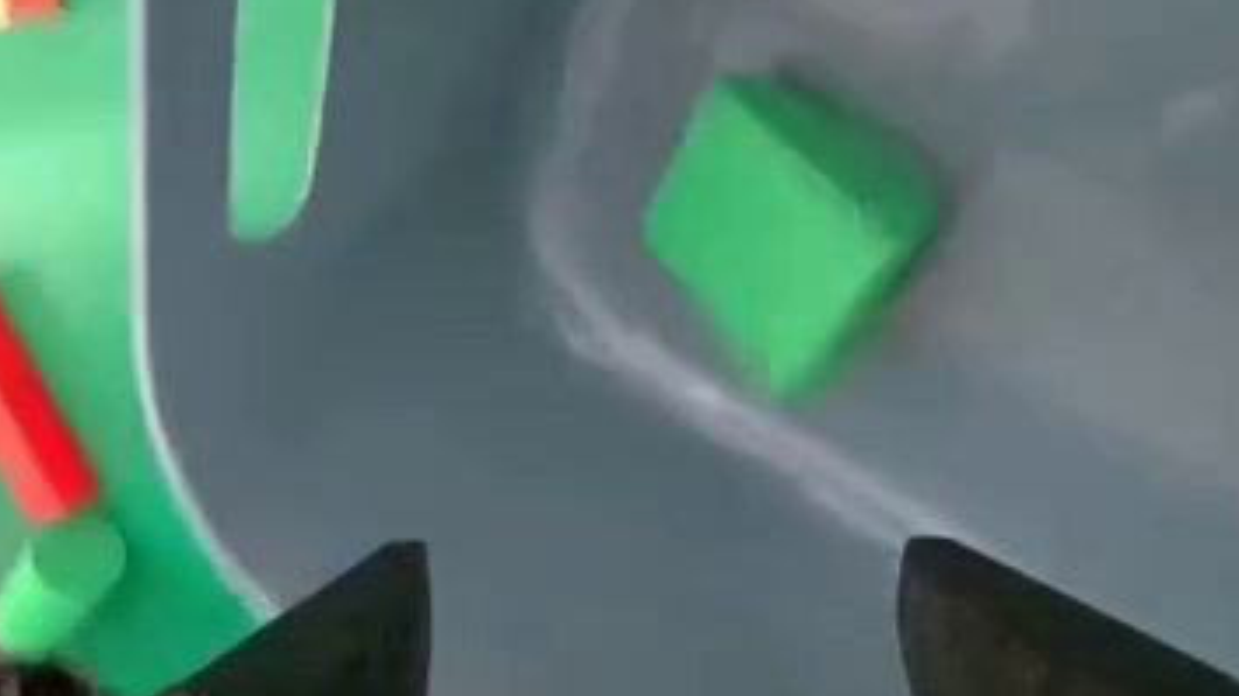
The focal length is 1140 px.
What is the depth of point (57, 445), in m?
0.343
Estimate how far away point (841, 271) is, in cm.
14.7
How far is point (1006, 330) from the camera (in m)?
0.163
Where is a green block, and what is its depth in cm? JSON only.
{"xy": [792, 229], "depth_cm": 14.8}
